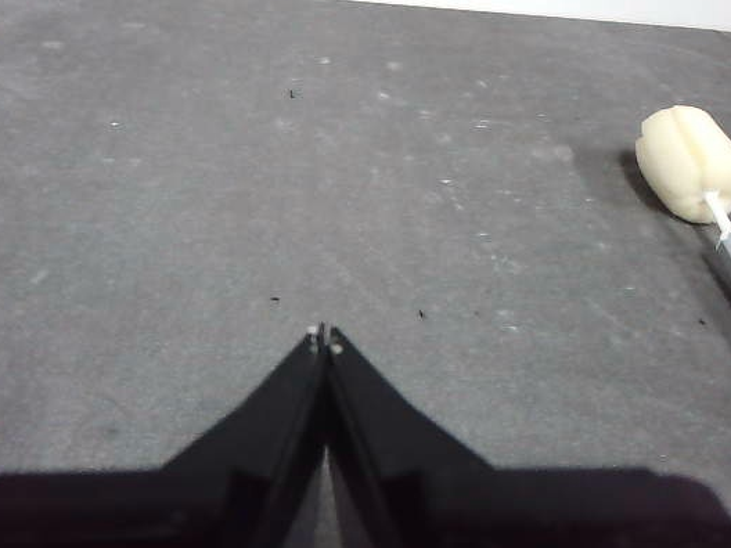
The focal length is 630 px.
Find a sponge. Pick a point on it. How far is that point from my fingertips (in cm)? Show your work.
Where the fingertips would meet: pixel (329, 373), depth ≈ 12.3 cm
Sponge: pixel (688, 159), depth ≈ 38.4 cm
Forward = object depth - fingertip depth = 38.4 - 12.3 = 26.1 cm
Right of the fingertips ≈ 22.0 cm
Down from the fingertips ≈ -6.8 cm
Total distance = √(forward² + right² + down²) = √(26.1² + 22.0² + (-6.8)²) = 34.8 cm
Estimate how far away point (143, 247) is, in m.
0.332
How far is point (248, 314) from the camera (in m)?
0.298
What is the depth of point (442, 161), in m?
0.440
